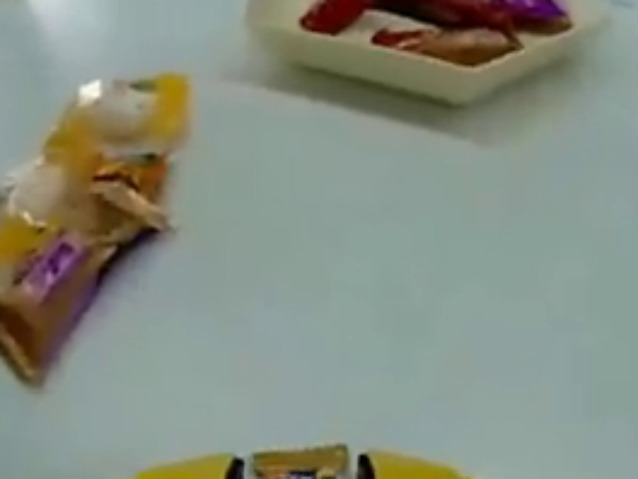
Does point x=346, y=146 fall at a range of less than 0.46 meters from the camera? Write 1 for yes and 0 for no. 1
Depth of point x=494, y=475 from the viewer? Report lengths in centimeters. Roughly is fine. Approx. 13 centimeters
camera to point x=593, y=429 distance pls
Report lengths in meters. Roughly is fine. Approx. 0.13 meters
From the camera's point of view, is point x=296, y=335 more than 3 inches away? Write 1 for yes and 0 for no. 1
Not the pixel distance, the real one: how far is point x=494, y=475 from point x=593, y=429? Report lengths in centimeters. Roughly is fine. Approx. 3 centimeters
